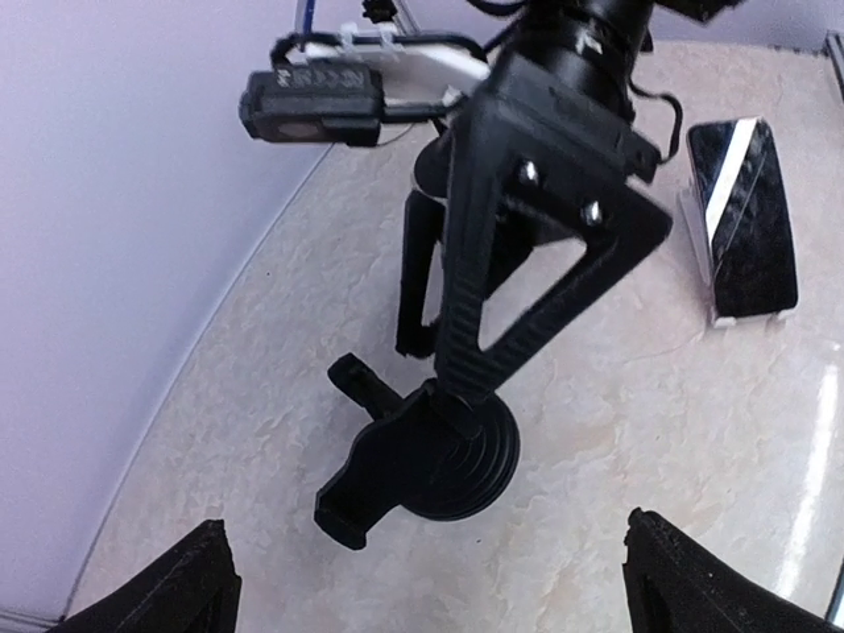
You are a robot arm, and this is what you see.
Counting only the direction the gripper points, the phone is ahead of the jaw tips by 0.223 m.
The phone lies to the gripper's right.
